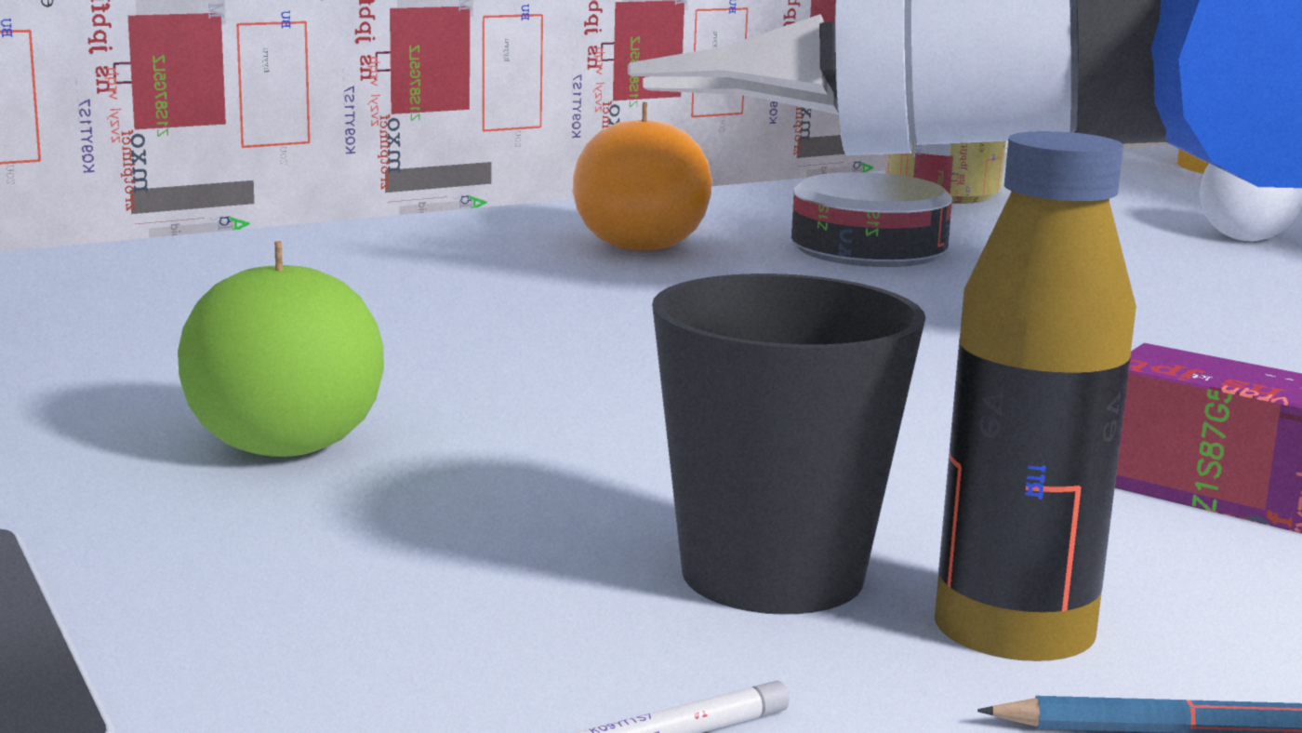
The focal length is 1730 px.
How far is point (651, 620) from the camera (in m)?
0.498
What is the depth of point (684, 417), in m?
0.495
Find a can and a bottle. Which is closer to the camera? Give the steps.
Can: pixel (870, 219), depth ≈ 89.5 cm
Bottle: pixel (1038, 407), depth ≈ 46.0 cm
Compare the depths: 46.0 < 89.5
Closer: bottle
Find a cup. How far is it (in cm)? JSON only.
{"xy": [781, 431], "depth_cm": 47.9}
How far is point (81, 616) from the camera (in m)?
0.489
